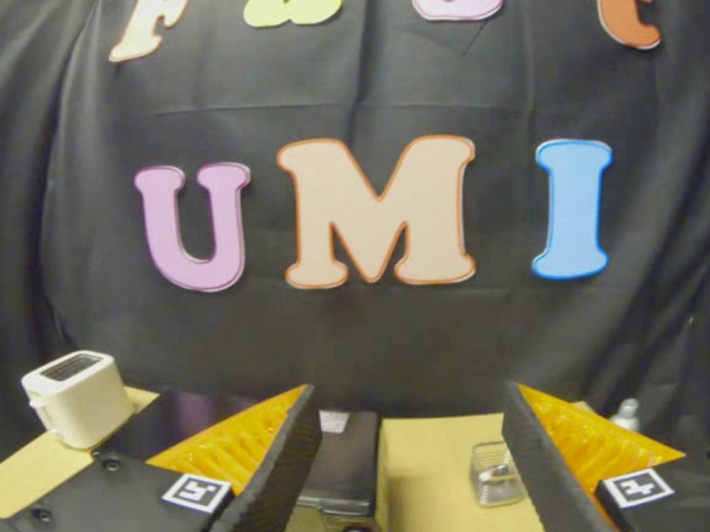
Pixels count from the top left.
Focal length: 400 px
please estimate depth for the wooden table at (437,521)
(Unit: centimetres)
48.1 cm
What's the z-distance of the spot at pixel (550,21) from the camera, in centimetres?
60.2 cm
How much distance separates the camera from the spot at pixel (412,66), in centimetres?
66.9 cm
What's the camera's distance to the dark toaster oven at (347,486), in centimetres?
35.9 cm
how much further is the spot at pixel (537,420) than the spot at pixel (670,464) from the cam
(Unit: centimetres)
4.7 cm
